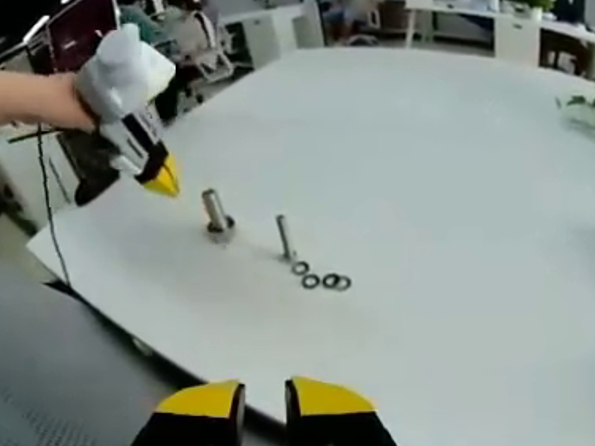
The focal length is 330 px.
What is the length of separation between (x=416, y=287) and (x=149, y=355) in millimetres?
288

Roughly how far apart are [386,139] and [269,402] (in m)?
0.449

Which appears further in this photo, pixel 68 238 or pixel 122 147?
pixel 68 238

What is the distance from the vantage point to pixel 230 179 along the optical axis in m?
0.524

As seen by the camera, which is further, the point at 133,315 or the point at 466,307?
the point at 133,315

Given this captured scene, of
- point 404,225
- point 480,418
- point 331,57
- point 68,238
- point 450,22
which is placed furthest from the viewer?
point 450,22

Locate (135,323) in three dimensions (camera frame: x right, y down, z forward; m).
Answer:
(-0.176, 0.112, 0.325)

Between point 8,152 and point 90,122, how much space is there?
192.6 centimetres

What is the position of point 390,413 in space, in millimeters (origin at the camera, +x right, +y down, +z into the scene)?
(77, 146, 224)

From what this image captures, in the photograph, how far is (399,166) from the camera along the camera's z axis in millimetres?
477

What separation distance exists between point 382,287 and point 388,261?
35mm

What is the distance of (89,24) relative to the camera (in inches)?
25.65

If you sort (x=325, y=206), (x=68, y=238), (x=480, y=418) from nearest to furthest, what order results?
(x=480, y=418)
(x=325, y=206)
(x=68, y=238)

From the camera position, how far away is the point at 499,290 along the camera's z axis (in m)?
0.291

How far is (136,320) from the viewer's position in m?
0.328

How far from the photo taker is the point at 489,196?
1.304 feet

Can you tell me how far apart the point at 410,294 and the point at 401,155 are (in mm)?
262

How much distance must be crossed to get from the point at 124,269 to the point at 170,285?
8.8 cm

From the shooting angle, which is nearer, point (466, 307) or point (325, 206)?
point (466, 307)

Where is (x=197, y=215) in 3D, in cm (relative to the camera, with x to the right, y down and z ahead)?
(-14.3, -1.1, 46.2)

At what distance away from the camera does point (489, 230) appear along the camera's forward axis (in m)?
0.354

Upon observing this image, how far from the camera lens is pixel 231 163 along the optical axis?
56.6cm

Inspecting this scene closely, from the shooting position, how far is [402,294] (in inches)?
12.23
